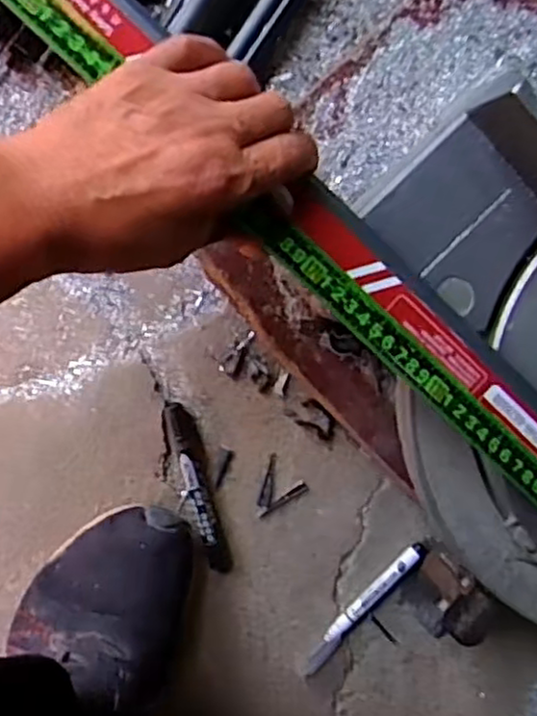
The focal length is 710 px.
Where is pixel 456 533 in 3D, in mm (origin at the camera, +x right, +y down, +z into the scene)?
(126, 117, 473)

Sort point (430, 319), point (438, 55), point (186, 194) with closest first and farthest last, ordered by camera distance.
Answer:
point (186, 194) → point (430, 319) → point (438, 55)

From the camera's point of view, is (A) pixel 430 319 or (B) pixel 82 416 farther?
(B) pixel 82 416

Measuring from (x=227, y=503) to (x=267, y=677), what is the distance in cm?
14.6

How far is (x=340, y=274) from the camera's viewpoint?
39.0cm

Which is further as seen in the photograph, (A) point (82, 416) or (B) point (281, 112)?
(A) point (82, 416)

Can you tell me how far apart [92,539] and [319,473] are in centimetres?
17.1

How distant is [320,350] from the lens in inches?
19.93

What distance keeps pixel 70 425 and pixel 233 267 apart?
16.8cm

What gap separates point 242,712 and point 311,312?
32.6 cm

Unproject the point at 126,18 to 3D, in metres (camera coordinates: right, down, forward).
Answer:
(-0.074, -0.177, 0.363)

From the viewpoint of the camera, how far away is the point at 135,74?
340mm

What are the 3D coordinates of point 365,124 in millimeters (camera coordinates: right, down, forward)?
(68, -164, 482)

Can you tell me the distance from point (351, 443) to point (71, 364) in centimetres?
21.5

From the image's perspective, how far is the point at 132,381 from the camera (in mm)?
528

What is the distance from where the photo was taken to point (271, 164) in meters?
0.345

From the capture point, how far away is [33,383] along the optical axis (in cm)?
52.9

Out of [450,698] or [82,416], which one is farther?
[450,698]

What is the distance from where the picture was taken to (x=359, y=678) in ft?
1.931

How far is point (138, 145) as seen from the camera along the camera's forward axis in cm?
32.6

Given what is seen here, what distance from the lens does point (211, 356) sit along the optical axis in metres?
0.530

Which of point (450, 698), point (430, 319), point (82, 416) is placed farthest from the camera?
point (450, 698)
